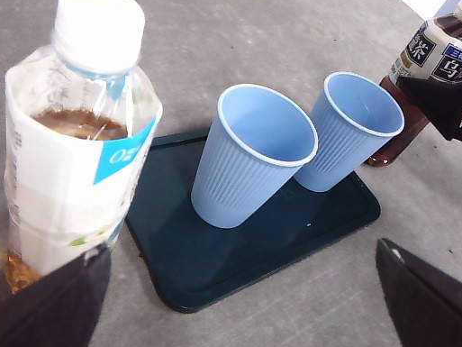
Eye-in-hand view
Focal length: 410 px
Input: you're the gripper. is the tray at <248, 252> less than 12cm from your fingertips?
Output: Nope
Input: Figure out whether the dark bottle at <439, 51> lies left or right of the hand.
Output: right
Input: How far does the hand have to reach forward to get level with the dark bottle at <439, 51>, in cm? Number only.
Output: 29.3
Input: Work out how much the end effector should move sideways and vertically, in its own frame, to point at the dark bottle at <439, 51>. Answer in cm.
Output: right 18.3 and up 2.6
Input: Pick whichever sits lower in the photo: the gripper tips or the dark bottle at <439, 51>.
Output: The gripper tips
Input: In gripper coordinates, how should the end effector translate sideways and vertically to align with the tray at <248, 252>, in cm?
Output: right 0.2 and down 13.5
